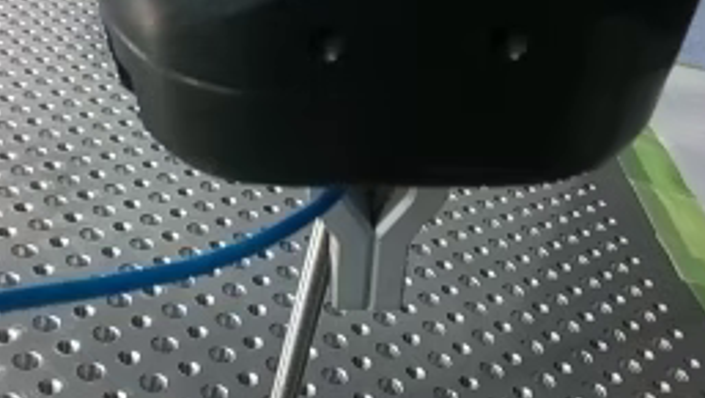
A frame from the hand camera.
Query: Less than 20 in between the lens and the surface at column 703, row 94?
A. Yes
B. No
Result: B. No
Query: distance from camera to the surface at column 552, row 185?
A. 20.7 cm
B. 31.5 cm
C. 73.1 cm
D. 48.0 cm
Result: D. 48.0 cm
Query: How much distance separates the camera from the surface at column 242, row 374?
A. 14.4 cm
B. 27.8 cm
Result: B. 27.8 cm
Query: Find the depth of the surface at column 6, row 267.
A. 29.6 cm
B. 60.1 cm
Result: A. 29.6 cm
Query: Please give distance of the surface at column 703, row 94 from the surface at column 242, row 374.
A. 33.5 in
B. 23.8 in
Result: B. 23.8 in
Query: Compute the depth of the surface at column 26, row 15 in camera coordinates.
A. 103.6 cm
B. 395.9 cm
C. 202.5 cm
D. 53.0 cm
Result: D. 53.0 cm
